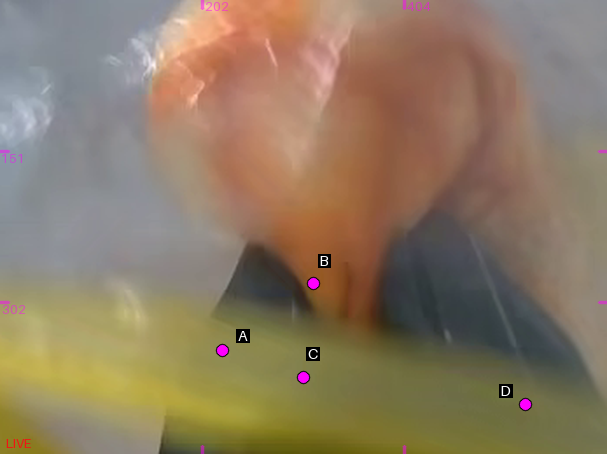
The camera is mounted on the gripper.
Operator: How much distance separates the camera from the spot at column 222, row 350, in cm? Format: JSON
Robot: {"estimate_cm": 8.6}
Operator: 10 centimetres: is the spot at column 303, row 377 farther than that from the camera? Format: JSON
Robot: {"estimate": false}
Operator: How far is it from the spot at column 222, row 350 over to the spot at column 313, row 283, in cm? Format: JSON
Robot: {"estimate_cm": 1.4}
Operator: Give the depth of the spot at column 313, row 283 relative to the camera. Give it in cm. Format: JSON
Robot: {"estimate_cm": 9.0}
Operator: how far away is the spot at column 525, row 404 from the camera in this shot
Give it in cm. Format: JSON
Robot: {"estimate_cm": 7.6}
